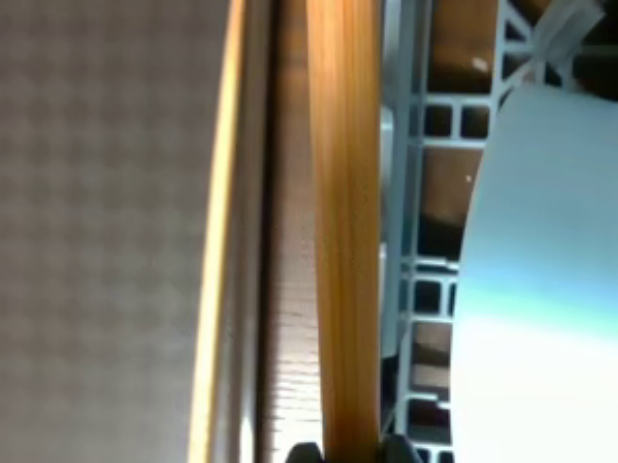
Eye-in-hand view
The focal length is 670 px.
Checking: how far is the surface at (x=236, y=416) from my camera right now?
Somewhere near 11.4 in.
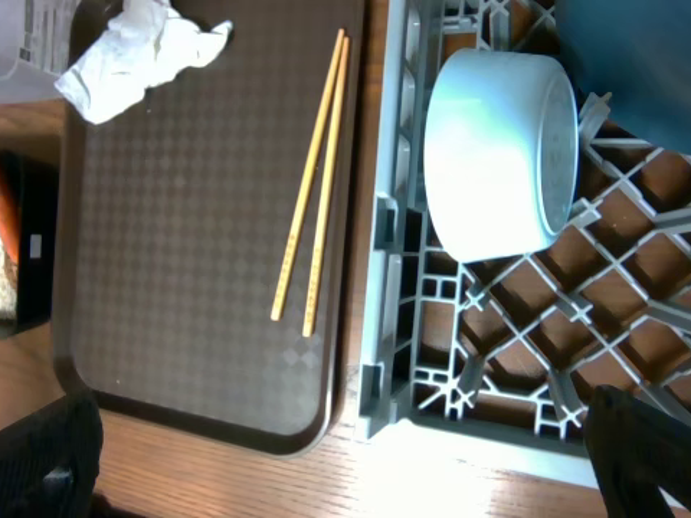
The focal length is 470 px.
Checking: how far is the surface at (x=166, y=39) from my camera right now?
Somewhere near 16.0 in.
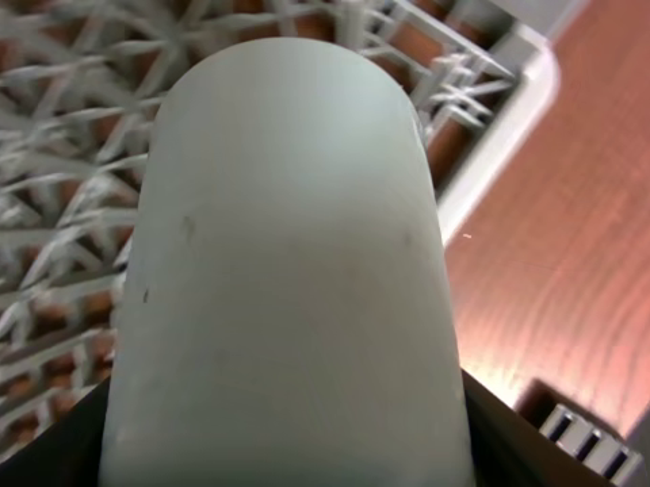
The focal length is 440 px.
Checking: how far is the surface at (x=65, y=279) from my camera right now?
Somewhere near 11.6 in.
